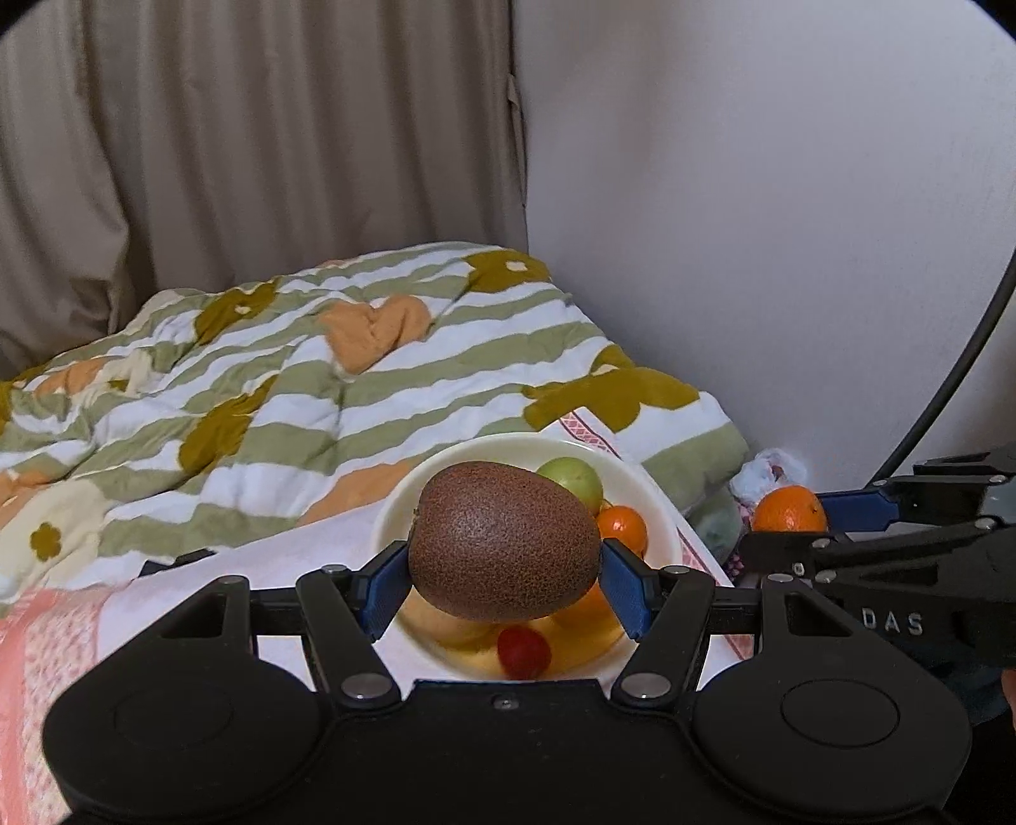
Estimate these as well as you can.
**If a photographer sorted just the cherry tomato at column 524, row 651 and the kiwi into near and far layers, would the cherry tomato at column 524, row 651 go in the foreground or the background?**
The background

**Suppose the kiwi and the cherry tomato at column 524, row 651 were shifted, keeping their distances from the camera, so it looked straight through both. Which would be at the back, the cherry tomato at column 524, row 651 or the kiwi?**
The cherry tomato

